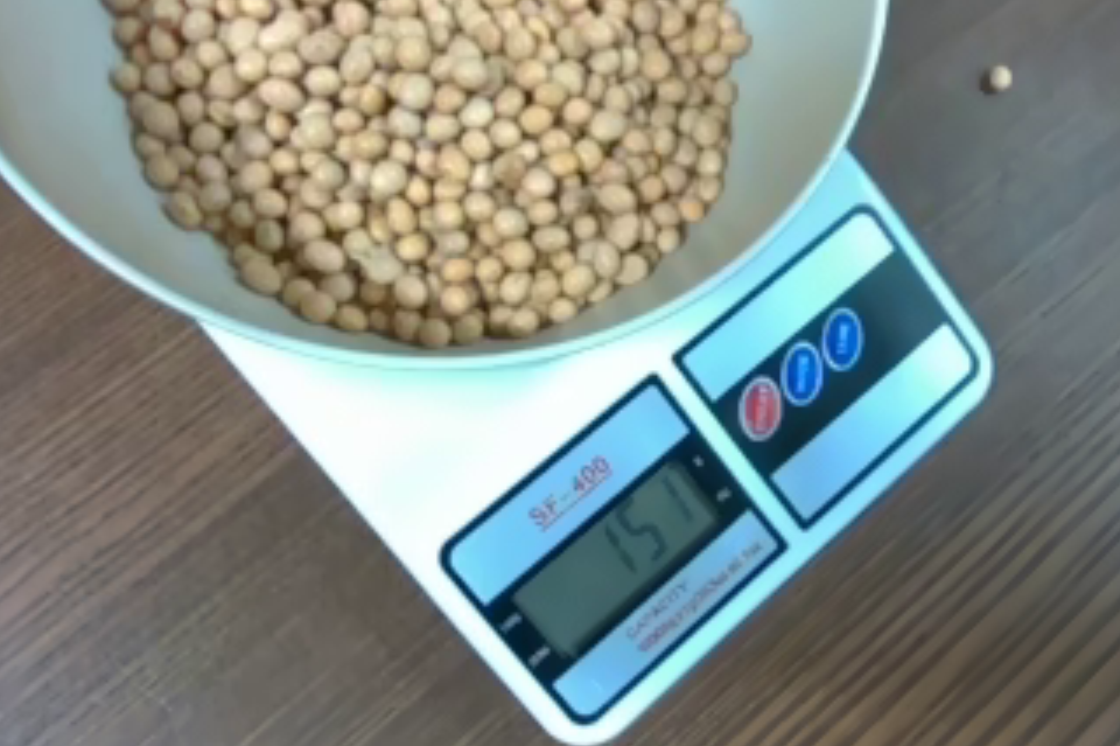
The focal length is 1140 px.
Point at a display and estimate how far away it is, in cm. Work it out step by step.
Location: (628, 548)
Opposite edges: (540, 628), (695, 487)
Size in the image = sqrt((695 - 540)^2 + (628 - 487)^2) = 210 px
Actual size ≈ 5.0 cm
Distance = focal length * actual size / size in the image = 1140 * 5.0 / 210 = 27.1 cm
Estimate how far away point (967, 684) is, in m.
0.309
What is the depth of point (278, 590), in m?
0.270
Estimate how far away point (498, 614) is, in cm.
26.4
